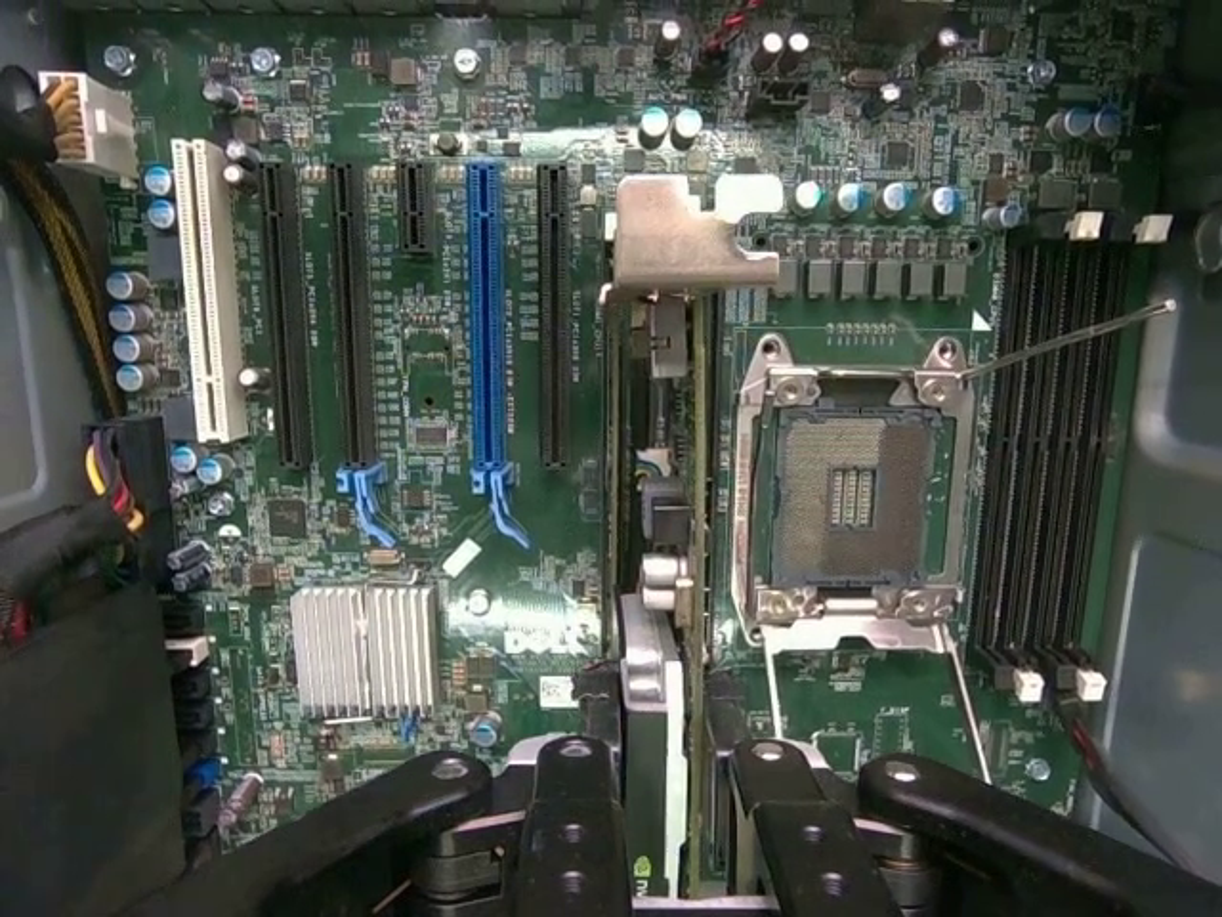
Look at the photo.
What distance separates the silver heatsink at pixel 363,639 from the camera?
around 24.3 centimeters
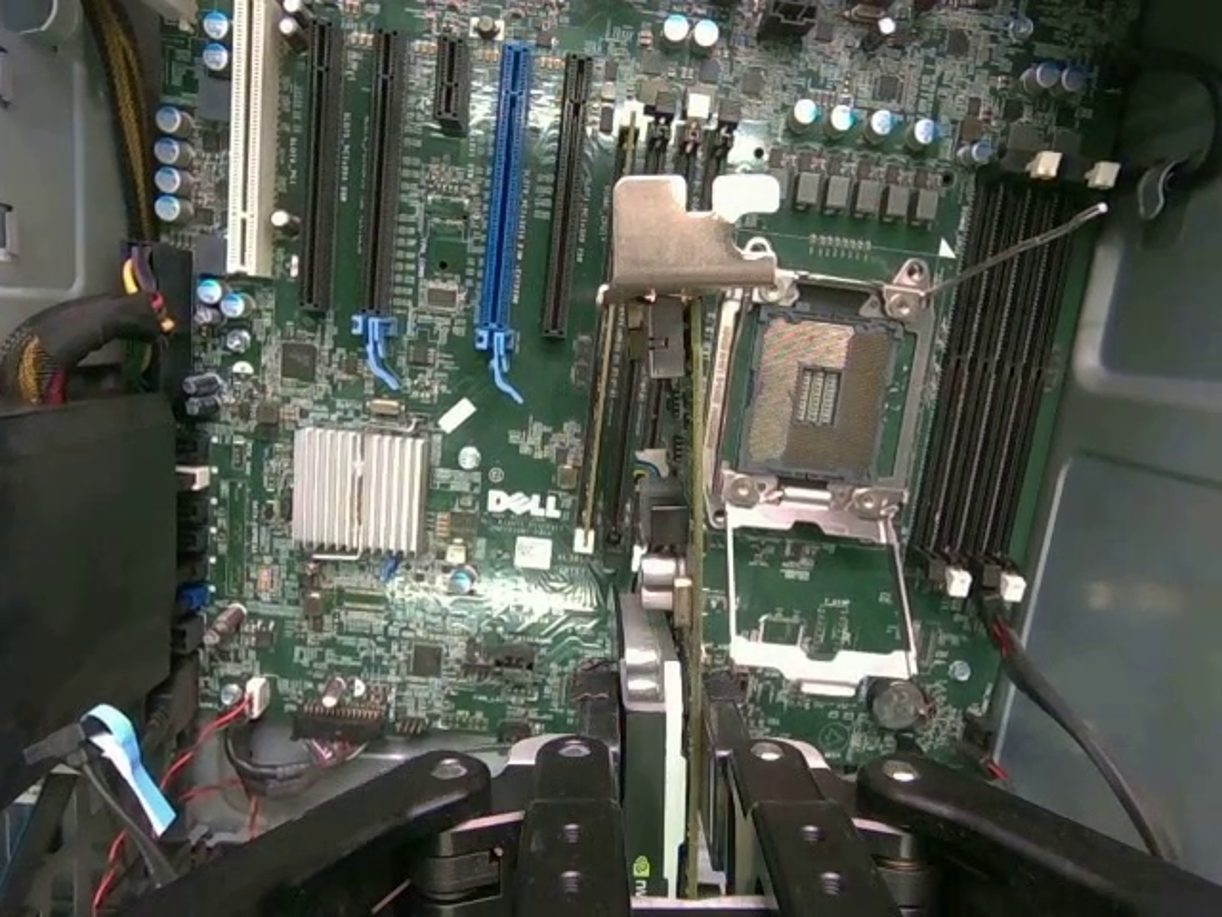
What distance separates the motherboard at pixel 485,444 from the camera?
around 26.8 centimeters
